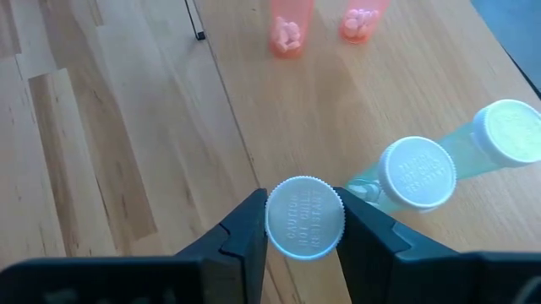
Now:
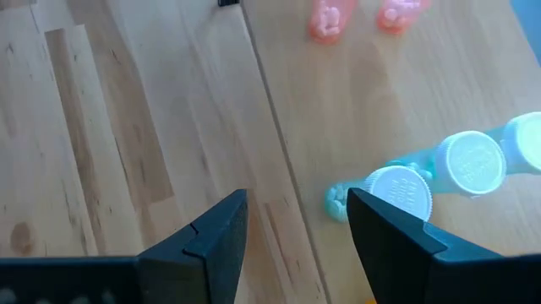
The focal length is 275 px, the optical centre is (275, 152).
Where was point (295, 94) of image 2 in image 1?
[259, 110]
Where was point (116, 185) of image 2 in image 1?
[96, 224]
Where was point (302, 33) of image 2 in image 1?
[263, 50]
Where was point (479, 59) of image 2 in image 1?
[449, 60]
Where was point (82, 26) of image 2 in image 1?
[64, 70]
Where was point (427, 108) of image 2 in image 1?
[400, 113]
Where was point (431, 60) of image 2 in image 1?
[399, 65]
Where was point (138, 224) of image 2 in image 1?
hidden
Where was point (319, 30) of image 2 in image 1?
[279, 46]
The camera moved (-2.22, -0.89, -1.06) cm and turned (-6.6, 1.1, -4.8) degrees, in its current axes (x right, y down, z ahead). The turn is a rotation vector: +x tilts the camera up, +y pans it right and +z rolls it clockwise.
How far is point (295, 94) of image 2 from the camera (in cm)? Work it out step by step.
Same point in image 1: (259, 110)
Lens distortion: small
With the camera's turn undone = (259, 110) rotated by (6.6, -1.1, 4.8) degrees = (258, 75)
Shift in x = 258 - 295 = -37 px
Pixels from centre = 258 - 275 = -17 px
Depth = (focal length * move right - pixels from centre * move ahead) / shift = (275 * (-2.22) - (-17) * (-1.06)) / (-37) = (-610.5 - 18.02) / (-37) = -628.52 / (-37) = 17.0 cm
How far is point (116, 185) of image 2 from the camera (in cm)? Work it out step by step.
Same point in image 1: (96, 224)
Lens distortion: small
With the camera's turn undone = (96, 224) rotated by (6.6, -1.1, 4.8) degrees = (88, 177)
Shift in x = 88 - 116 = -28 px
Pixels from centre = 88 - 275 = -187 px
Depth = (focal length * move right - pixels from centre * move ahead) / shift = (275 * (-2.22) - (-187) * (-1.06)) / (-28) = (-610.5 - 198.22) / (-28) = -808.72 / (-28) = 28.9 cm
